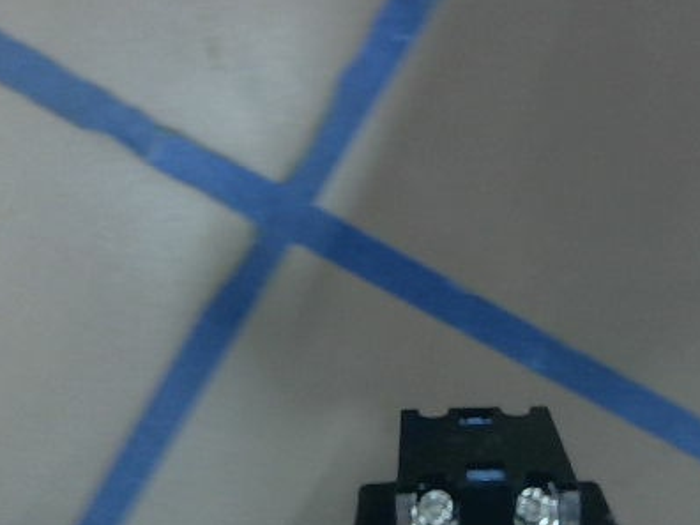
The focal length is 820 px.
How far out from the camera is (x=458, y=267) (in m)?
0.19

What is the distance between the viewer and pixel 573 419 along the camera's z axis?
0.20 metres

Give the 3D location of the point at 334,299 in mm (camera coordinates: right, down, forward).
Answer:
(-3, 9, 195)

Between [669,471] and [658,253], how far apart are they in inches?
2.34

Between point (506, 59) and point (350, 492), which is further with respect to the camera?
point (350, 492)

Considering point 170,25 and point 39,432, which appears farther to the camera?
point 39,432

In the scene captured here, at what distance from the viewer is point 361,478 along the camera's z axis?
0.21m

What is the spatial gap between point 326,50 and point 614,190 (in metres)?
0.07

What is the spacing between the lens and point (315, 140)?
185mm

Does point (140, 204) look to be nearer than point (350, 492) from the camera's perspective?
Yes

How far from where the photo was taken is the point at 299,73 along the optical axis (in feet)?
0.59

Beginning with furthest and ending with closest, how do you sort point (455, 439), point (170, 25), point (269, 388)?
point (269, 388), point (170, 25), point (455, 439)

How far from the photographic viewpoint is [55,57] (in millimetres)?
179

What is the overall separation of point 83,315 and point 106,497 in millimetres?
47

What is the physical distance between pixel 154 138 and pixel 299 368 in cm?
6.3

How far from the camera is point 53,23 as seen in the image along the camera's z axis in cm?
17.7

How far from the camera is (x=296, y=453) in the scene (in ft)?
0.67

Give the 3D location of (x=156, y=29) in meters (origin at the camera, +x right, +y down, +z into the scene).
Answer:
(-0.041, -0.050, 0.178)

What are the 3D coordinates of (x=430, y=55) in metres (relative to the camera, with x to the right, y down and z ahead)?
(0.018, -0.046, 0.180)

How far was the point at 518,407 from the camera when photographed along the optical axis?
20.4 cm

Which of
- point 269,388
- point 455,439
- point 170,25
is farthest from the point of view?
point 269,388

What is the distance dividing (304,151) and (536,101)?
0.176 feet

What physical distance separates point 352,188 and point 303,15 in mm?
39
